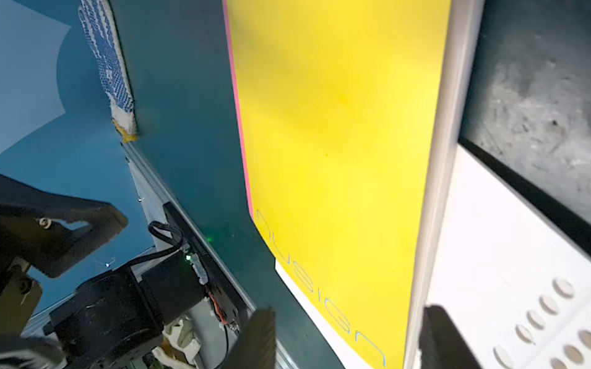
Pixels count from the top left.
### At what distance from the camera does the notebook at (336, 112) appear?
163 mm

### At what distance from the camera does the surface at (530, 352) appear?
147 mm

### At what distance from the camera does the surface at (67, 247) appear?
219 mm

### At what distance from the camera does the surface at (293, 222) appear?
243 mm

